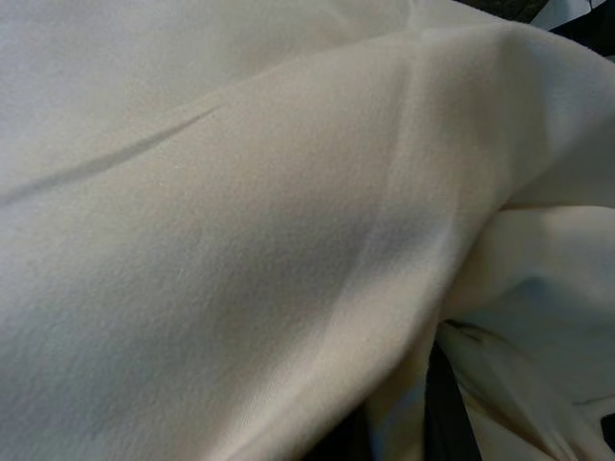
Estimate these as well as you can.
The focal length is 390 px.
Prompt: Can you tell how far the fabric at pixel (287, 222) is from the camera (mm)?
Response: 59

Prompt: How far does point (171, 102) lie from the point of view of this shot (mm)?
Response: 70

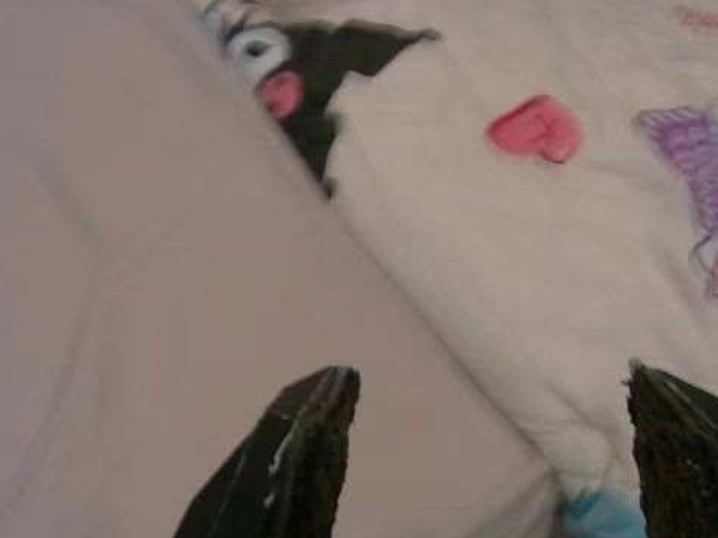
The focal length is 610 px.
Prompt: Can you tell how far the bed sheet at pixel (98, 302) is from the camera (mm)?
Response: 474

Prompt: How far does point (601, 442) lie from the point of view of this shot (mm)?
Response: 378

